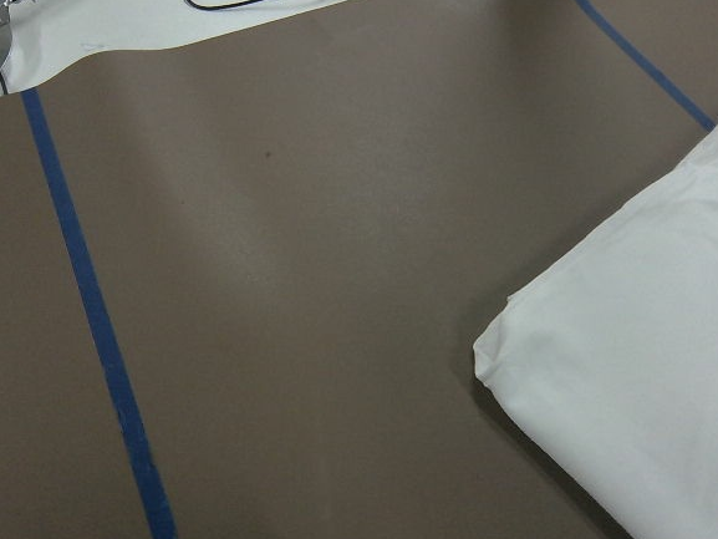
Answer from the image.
Seen from the camera, pixel 230,225 lies at a depth of 33 centimetres.
Pixel 629,438 sits 27 centimetres from the camera.
Measured from the camera, pixel 349,362 is 29 centimetres away.
